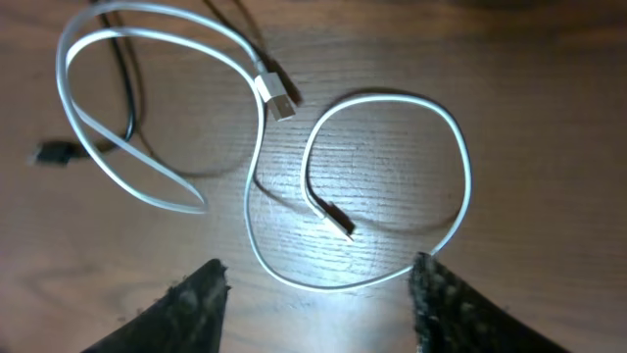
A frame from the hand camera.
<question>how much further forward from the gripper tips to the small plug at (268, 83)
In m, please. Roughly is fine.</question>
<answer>0.10 m forward.</answer>
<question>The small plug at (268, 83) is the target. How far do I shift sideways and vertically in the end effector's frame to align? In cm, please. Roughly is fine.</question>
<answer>It's 2 cm left and 4 cm up.</answer>
